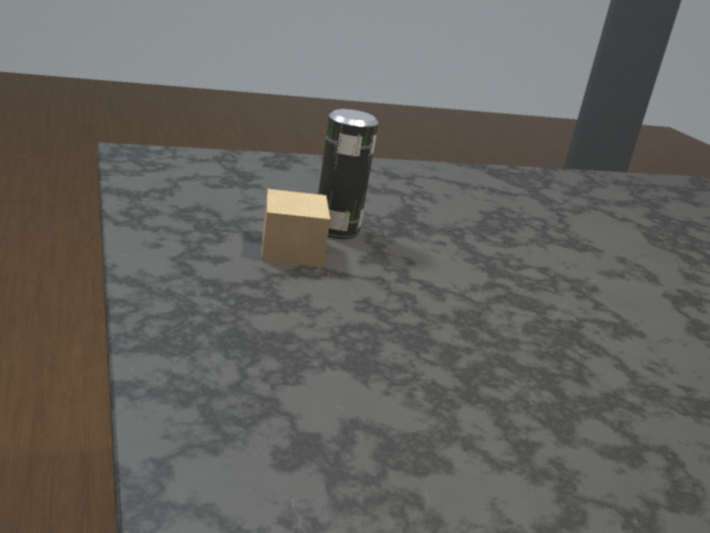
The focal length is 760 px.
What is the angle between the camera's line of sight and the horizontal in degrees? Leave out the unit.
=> 25
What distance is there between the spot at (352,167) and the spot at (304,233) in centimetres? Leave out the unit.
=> 10
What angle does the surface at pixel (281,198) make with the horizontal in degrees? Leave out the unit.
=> 0
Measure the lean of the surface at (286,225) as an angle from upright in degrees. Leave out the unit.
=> 0
